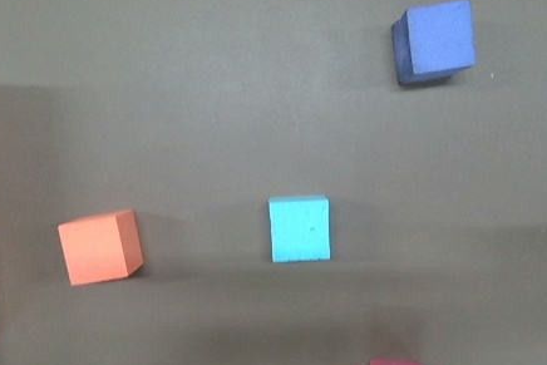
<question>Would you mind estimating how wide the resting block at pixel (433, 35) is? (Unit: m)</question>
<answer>0.074 metres</answer>
